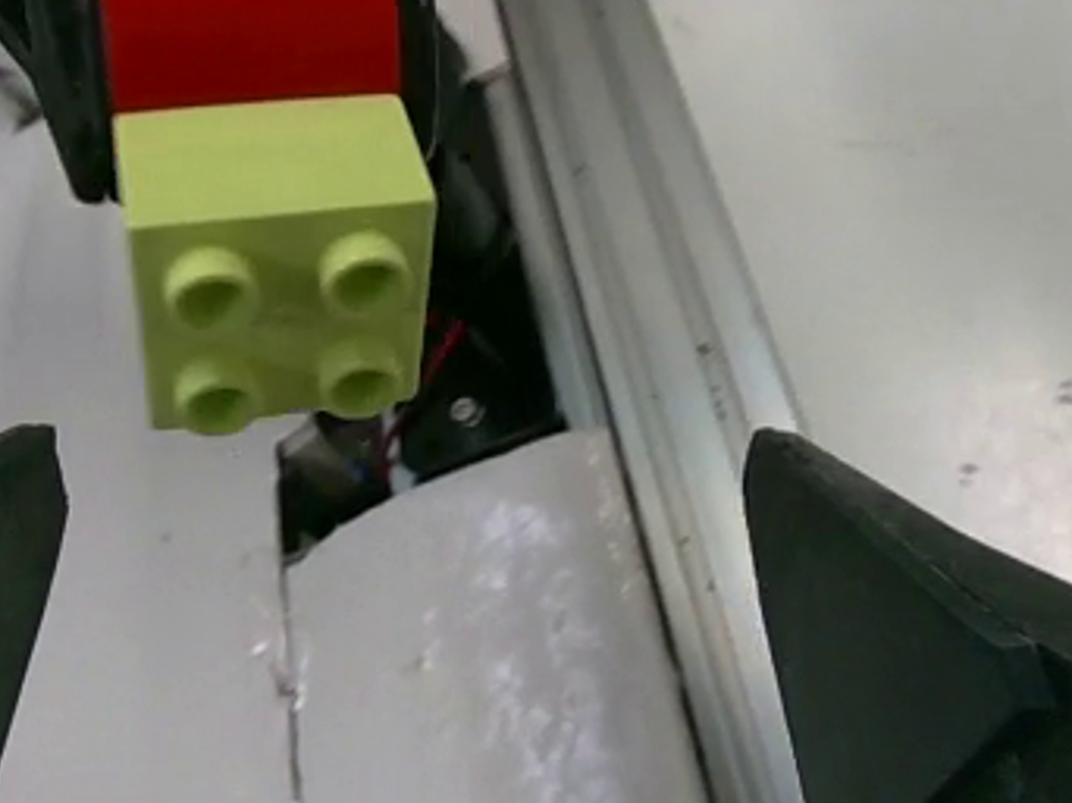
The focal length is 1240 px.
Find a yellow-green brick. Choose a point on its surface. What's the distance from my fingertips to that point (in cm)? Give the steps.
Where the fingertips would meet: pixel (399, 457), depth ~ 14.9 cm
Yellow-green brick: pixel (277, 214), depth ~ 12.4 cm
Forward = object depth - fingertip depth = 12.4 - 14.9 = -2.5 cm
Right of the fingertips ~ -1.1 cm
Down from the fingertips ~ -2.7 cm
Distance = sqrt(forward**2 + right**2 + down**2) = sqrt((-2.5)**2 + (-1.1)**2 + (-2.7)**2) = 3.8 cm
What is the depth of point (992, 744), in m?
0.081
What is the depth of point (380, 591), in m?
0.476
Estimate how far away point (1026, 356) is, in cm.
41.2
